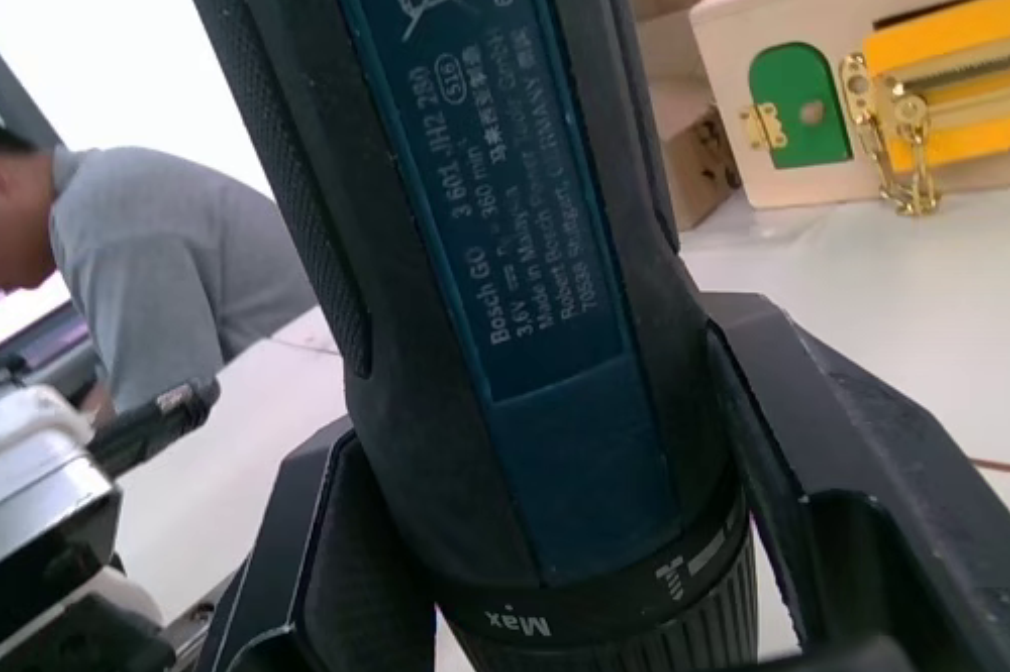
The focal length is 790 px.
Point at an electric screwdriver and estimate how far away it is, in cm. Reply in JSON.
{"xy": [431, 53], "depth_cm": 5.8}
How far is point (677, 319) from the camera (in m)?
0.070
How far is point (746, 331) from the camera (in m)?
0.073
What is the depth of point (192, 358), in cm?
90.1
